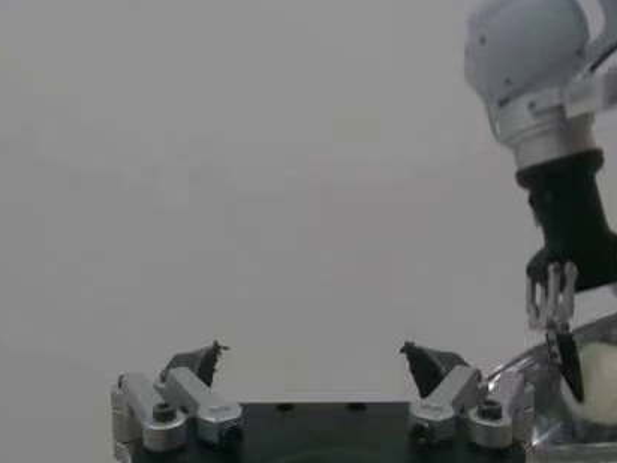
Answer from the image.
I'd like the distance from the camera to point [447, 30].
734 millimetres
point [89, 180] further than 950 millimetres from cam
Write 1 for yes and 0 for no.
0
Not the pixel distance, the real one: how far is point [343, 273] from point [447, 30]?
388 millimetres
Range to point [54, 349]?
603 millimetres
